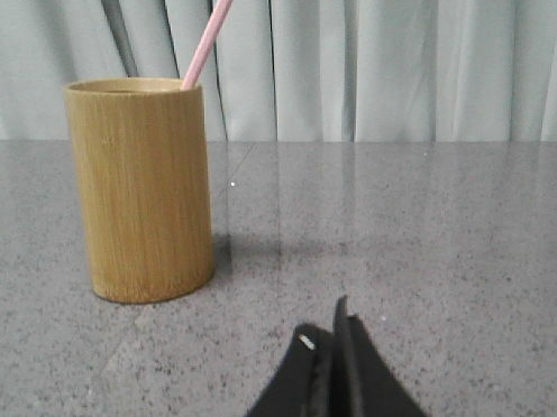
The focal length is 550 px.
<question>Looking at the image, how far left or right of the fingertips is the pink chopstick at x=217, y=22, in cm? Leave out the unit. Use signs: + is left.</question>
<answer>6.6</answer>
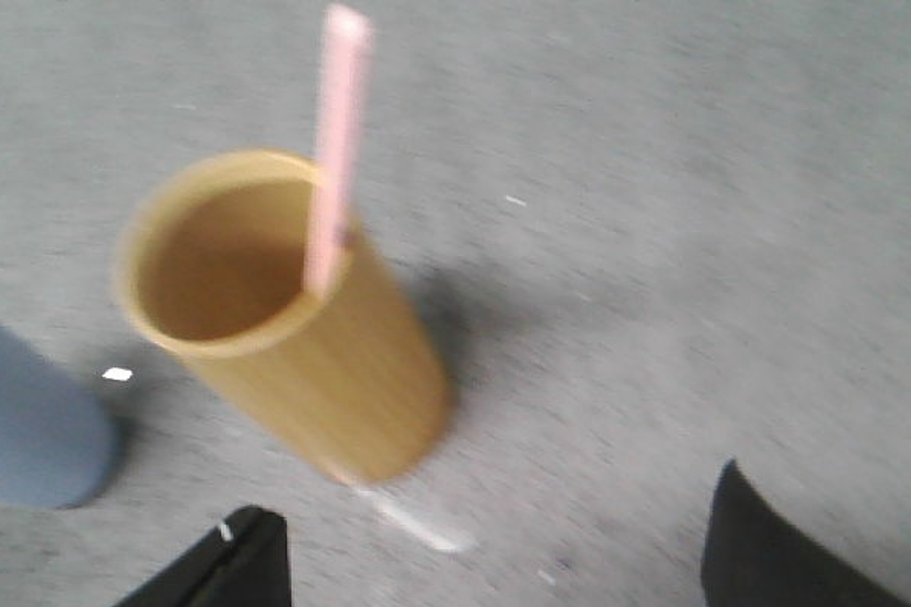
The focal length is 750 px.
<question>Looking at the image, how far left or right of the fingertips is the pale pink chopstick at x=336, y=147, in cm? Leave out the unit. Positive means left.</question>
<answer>4.2</answer>
